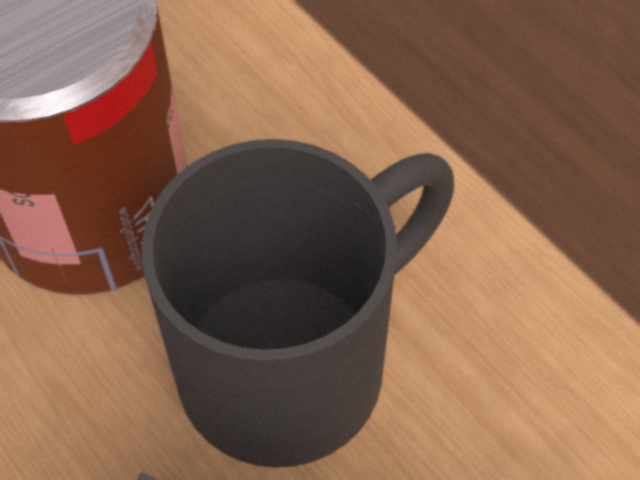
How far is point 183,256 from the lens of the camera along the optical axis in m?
0.344

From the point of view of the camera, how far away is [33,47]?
0.308 m

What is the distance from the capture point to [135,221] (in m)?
0.363

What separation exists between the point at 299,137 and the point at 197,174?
0.112 metres

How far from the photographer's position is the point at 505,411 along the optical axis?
372 mm

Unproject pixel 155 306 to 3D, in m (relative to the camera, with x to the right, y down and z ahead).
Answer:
(-0.044, 0.018, 0.302)

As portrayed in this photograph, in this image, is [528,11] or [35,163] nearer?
[35,163]

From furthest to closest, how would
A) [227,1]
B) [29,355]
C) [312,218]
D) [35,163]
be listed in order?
[227,1] > [29,355] > [312,218] > [35,163]

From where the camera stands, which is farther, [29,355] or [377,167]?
[377,167]

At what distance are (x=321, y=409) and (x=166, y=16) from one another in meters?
0.203

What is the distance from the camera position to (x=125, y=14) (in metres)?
0.314

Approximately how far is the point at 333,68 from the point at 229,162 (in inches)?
5.19

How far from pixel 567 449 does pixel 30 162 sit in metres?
0.192

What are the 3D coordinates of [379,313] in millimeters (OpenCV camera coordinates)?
(16, 20, 303)

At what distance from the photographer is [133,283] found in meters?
0.396

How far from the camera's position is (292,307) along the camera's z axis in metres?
0.387

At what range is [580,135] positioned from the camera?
4.528ft
